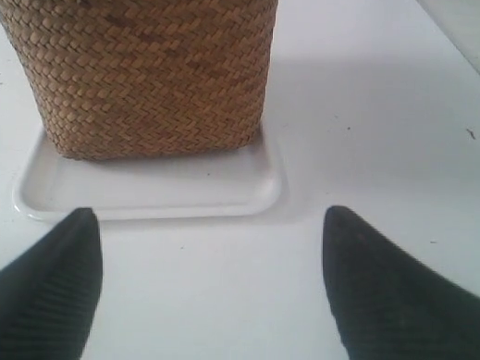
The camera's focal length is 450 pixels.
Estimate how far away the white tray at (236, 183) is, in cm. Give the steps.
Real size ~ 20.4 cm
Edges: (19, 177), (281, 173)
Size in the image = sqrt((281 - 19)**2 + (177 - 173)**2) = 262 px
Distance = focal length * real size / size in the image = 450 * 20.4 / 262 = 35.0 cm
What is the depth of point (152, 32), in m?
0.277
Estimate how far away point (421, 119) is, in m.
0.424
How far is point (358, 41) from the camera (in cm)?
54.5
